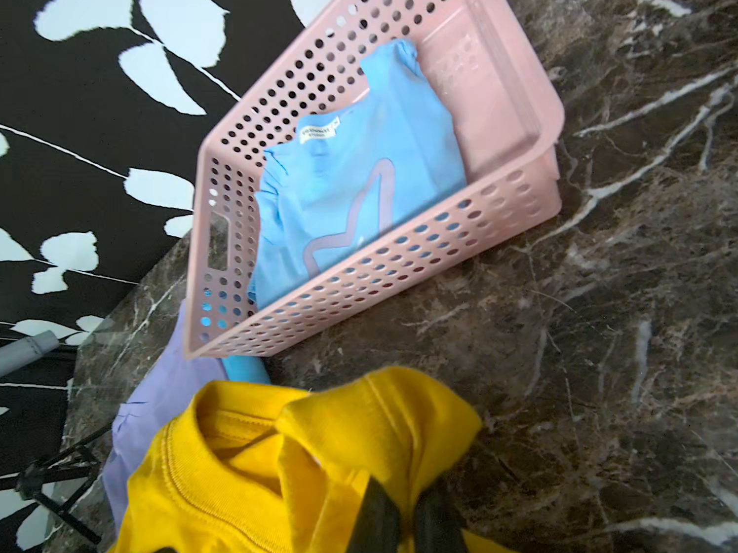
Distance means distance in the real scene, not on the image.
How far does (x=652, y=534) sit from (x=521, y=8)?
0.35 metres

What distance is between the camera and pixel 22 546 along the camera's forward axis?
0.65 metres

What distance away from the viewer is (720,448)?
0.14 metres

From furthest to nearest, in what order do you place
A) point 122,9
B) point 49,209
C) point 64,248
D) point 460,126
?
point 64,248, point 49,209, point 122,9, point 460,126

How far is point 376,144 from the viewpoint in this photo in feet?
0.95

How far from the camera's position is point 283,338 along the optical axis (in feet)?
1.04

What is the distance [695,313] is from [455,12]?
1.022ft

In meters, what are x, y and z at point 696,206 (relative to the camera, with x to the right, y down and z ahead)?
(0.182, -0.036, 0.167)

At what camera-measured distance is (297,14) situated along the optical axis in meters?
0.39

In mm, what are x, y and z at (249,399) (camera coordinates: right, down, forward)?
(-61, 60, 179)

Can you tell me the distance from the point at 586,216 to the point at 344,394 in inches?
7.70

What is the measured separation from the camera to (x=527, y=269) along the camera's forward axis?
0.22 m

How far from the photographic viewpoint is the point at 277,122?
397 mm

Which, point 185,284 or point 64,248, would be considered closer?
point 185,284

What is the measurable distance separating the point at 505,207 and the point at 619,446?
0.442ft

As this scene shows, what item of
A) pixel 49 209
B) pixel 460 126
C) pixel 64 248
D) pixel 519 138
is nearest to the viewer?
pixel 519 138

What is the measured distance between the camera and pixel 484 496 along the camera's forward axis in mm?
200

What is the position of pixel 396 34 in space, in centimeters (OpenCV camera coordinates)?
(2.9, -22.4, 33.1)

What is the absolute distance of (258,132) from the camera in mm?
405

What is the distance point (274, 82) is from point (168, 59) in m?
0.14

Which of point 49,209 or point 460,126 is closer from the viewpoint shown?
point 460,126

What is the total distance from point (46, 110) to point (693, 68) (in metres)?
0.62

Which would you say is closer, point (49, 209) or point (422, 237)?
point (422, 237)
